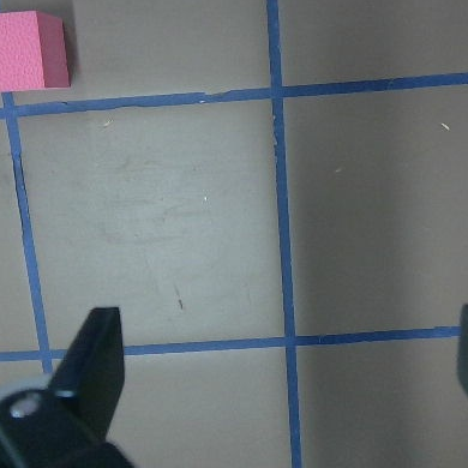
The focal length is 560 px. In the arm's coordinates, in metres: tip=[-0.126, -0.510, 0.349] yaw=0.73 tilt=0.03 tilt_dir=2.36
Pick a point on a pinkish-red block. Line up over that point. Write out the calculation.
Pinkish-red block: pixel (15, 48)
Spot straight below the gripper: (272, 151)
Gap right in the picture ≈ -0.199 m
Gap up in the picture ≈ 0.091 m
Picture right, in the arm's axes = (cos(yaw), sin(yaw)) = (cos(0.73), sin(0.73)) = (0.745, 0.667)
Picture up, in the arm's axes = (-sin(yaw), cos(yaw)) = (-0.667, 0.745)
Move = gap right × picture right + gap up × picture up = -0.199 × (0.745, 0.667) + 0.091 × (-0.667, 0.745) = (-0.209, -0.065) m
Target = tip + move = (-0.126, -0.510) + (-0.209, -0.065) = (-0.335, -0.575) m
Length of the move = √((-0.209)² + (-0.065)²) = 0.219 m
Lined up to begin with (within 0.02 m)? 0.219 ≥ 0.02, so no
